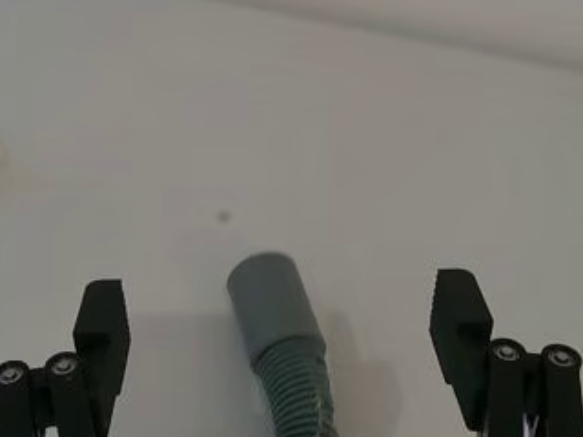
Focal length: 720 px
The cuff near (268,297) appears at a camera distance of 25.1 cm.
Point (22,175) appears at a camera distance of 33.2 cm.
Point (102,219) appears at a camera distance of 32.0 cm.
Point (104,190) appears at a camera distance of 33.0 cm.
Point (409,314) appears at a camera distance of 29.2 cm.
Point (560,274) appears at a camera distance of 30.6 cm.
